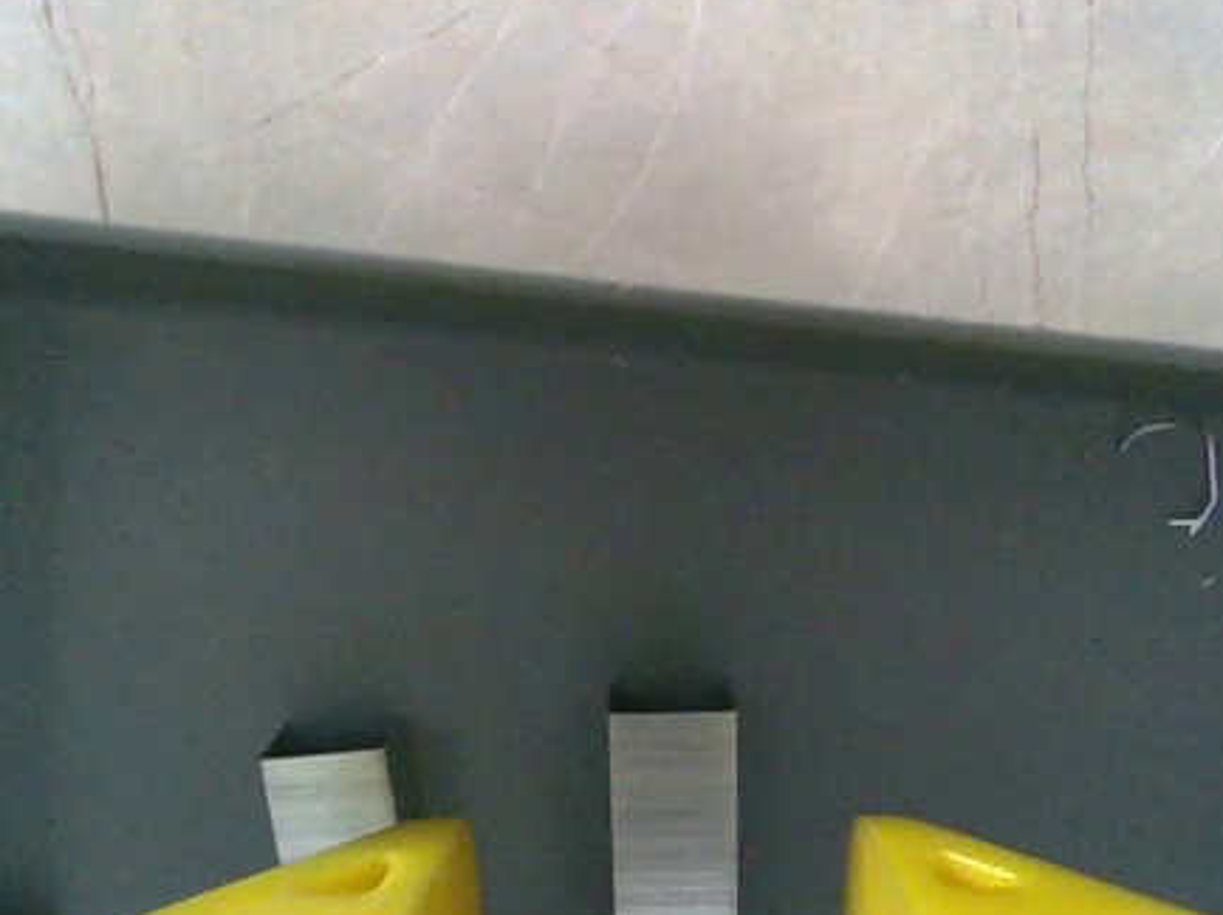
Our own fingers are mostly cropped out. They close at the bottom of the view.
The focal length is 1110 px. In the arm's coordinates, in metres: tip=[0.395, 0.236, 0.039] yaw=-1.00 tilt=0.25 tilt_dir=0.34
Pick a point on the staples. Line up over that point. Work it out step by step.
Staples: at (676, 865)
Going straight down, the gripper lands at: (650, 794)
Offset right in the image ≈ 0.002 m
Offset up in the image ≈ -0.008 m
Image right, in the arm's axes = (cos(yaw), sin(yaw)) = (cos(-1.00), sin(-1.00)) = (0.540, -0.841)
Image up, in the arm's axes = (-sin(yaw), cos(yaw)) = (0.841, 0.540)
Move = offset right · image right + offset up · image up = 0.002 · (0.540, -0.841) + (-0.008) · (0.841, 0.540) = (-0.006, -0.006) m
New position = tip + move = (0.395, 0.236) + (-0.006, -0.006) = (0.389, 0.230) m
Distance to move = √((-0.006)² + (-0.006)²) = 0.008 m
Lined up before moving (within 0.02 m)? 0.008 < 0.02, so yes
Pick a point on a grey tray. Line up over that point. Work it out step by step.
Grey tray: at (1023, 574)
Going straight down, the gripper lands at: (650, 794)
Offset right in the image ≈ 0.038 m
Offset up in the image ≈ 0.018 m
Image right, in the arm's axes = (cos(yaw), sin(yaw)) = (cos(-1.00), sin(-1.00)) = (0.540, -0.841)
Image up, in the arm's axes = (-sin(yaw), cos(yaw)) = (0.841, 0.540)
Move = offset right · image right + offset up · image up = 0.038 · (0.540, -0.841) + 0.018 · (0.841, 0.540) = (0.036, -0.022) m
New position = tip + move = (0.395, 0.236) + (0.036, -0.022) = (0.431, 0.214) m
Distance to move = √(0.036² + (-0.022)²) = 0.042 m
Lined up before moving (within 0.02 m)? 0.042 ≥ 0.02, so no
